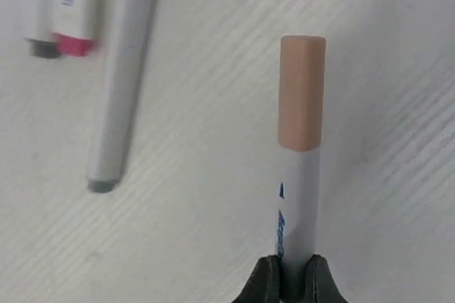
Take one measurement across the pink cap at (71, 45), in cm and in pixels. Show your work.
Real span ≈ 1.3 cm
Edges: (58, 44), (91, 49)
Span in the image = √((91 − 58)² + (49 − 44)²) = 33 px
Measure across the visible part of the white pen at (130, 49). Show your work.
Real span ≈ 1.3 cm
Edges: (109, 45), (144, 52)
Span in the image = √((144 − 109)² + (52 − 45)²) = 36 px
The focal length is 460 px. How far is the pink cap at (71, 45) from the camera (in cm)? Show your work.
Distance = focal length × real span ÷ span in the image = 460 × 1.3 ÷ 33 = 18.1 cm
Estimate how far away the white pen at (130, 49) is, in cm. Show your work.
Distance = focal length × real span ÷ span in the image = 460 × 1.3 ÷ 36 = 16.6 cm
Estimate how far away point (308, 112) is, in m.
0.123
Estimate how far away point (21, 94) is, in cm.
18.0
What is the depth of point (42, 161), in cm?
18.9
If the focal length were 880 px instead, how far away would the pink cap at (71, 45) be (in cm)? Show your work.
Distance = focal length × real span ÷ span in the image = 880 × 1.3 ÷ 33 = 34.7 cm
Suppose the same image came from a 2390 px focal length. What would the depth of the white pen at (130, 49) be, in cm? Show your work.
Distance = focal length × real span ÷ span in the image = 2390 × 1.3 ÷ 36 = 86.3 cm
